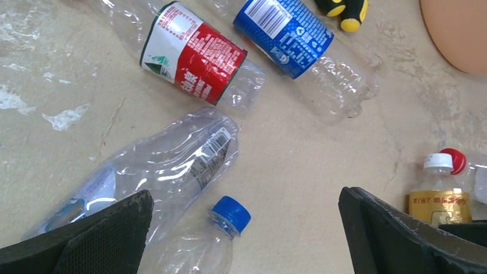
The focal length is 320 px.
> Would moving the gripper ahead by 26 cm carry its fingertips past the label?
Yes.
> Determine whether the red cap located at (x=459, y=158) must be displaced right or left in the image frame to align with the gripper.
Left.
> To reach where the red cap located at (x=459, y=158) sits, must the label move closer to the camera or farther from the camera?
Farther.
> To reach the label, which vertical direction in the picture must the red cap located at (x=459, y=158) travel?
Up.
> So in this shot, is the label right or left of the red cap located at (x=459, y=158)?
Left.
